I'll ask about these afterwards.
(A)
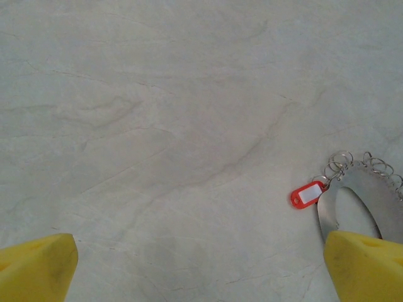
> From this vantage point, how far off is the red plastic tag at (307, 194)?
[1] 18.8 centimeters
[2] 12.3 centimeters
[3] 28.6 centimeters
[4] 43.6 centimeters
3
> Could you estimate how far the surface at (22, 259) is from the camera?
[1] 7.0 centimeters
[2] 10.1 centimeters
1
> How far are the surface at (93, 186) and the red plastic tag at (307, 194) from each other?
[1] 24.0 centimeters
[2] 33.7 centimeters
1
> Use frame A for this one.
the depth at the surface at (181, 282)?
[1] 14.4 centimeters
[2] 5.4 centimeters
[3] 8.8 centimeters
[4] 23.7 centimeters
4
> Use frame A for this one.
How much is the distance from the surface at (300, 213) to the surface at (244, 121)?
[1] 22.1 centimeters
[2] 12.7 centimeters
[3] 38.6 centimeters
2
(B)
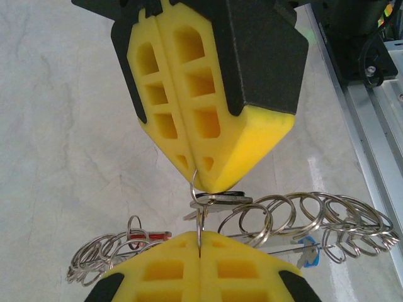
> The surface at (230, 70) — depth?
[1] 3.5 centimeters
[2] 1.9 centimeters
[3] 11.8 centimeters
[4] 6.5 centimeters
4
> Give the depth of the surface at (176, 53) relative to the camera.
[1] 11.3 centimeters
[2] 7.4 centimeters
2
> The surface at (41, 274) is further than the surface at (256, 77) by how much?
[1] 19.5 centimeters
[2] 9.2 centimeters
1
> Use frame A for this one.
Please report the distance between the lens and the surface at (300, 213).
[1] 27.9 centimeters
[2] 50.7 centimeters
1
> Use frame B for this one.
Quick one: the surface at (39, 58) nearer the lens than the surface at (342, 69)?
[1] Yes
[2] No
2
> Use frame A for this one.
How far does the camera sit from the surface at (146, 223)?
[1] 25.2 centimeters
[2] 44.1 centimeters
1
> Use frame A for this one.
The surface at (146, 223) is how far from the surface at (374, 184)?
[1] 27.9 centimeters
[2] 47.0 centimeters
1
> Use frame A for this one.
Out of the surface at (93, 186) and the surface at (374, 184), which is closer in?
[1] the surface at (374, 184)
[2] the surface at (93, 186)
2
